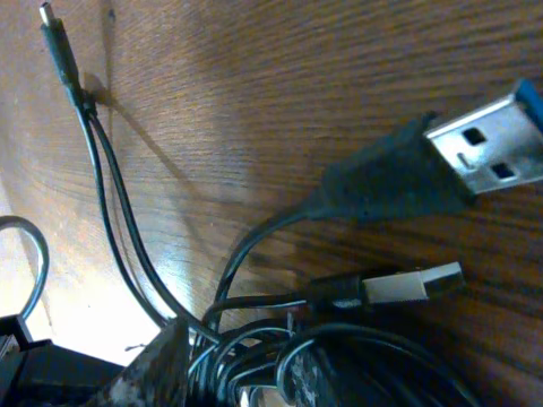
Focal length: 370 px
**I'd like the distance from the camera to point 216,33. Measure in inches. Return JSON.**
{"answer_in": 4.0}

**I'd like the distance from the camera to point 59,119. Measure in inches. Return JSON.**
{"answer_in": 9.6}

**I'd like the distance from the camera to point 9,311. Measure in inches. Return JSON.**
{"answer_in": 25.4}

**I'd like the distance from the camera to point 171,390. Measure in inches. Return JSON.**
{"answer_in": 3.1}

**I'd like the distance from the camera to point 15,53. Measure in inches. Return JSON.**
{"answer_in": 11.5}

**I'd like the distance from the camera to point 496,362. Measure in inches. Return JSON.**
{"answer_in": 2.7}

